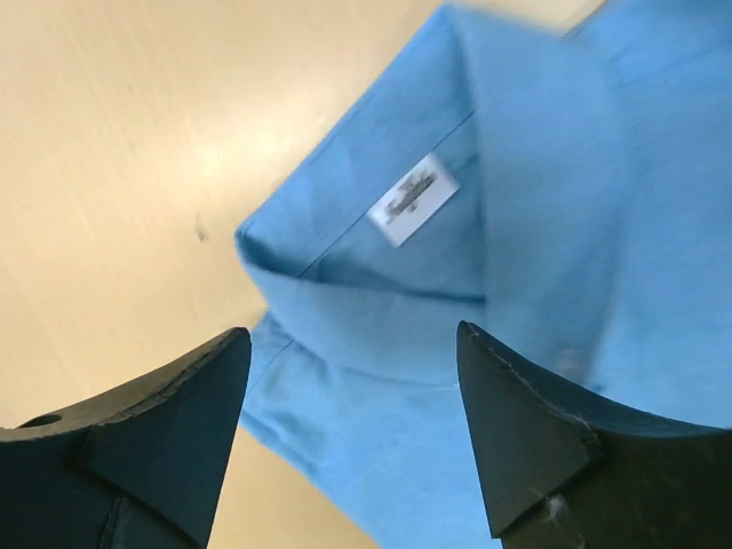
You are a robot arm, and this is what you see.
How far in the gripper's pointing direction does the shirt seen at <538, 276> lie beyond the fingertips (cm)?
Roughly 3.5 centimetres ahead of the tips.
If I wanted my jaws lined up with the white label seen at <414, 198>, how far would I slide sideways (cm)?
It's 2.4 centimetres right.
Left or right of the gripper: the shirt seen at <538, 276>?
Easy: right.
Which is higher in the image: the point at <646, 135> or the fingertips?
The point at <646, 135> is higher in the image.
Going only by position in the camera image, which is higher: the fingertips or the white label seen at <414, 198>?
The white label seen at <414, 198> is higher in the camera image.
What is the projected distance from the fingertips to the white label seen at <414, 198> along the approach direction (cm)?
About 6.2 centimetres along the axis.
